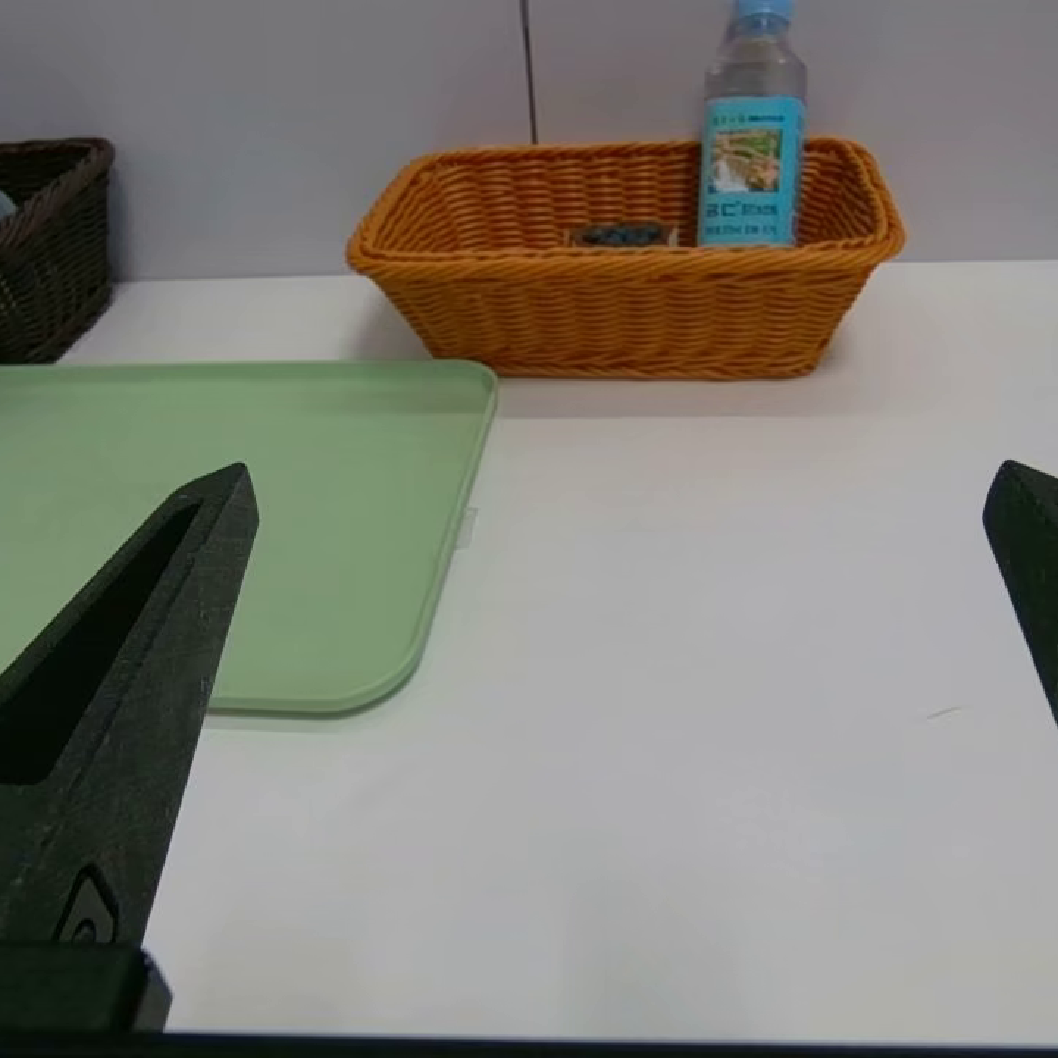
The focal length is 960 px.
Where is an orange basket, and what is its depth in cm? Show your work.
Pixel: (523, 303)
Edge pixels: (353, 268), (891, 255)
Size in the image = √((891 − 353)² + (268 − 255)²) = 538 px
Actual size ≈ 26.7 cm
Depth = focal length × actual size ÷ size in the image = 960 × 26.7 ÷ 538 = 47.6 cm
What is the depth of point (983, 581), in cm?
39.6
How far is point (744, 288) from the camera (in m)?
0.483
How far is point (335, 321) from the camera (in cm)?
65.2
